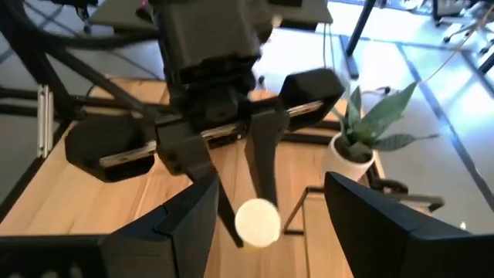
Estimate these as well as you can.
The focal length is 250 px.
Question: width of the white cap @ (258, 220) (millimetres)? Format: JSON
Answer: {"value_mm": 26}

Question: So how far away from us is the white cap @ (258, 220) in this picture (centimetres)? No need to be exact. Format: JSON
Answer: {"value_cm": 14}

